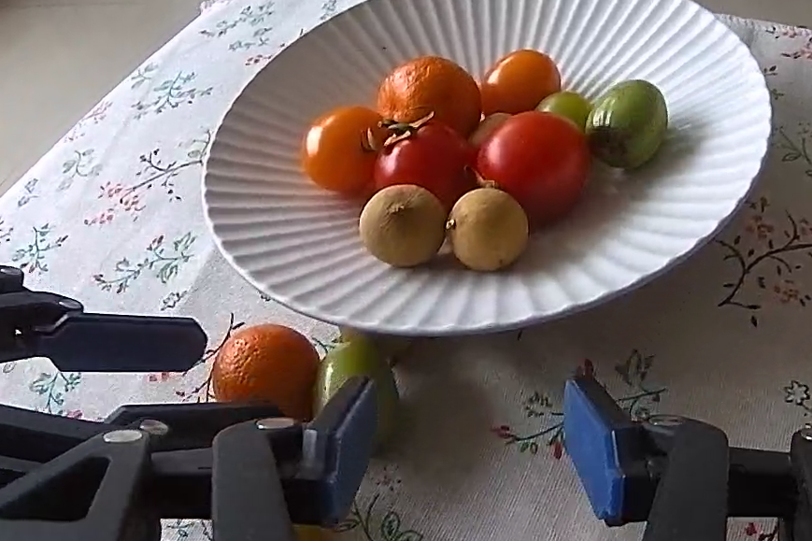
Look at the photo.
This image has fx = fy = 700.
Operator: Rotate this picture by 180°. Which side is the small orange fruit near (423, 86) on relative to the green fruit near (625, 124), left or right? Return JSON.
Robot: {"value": "right"}
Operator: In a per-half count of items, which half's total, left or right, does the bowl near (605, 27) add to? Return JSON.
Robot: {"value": "right"}
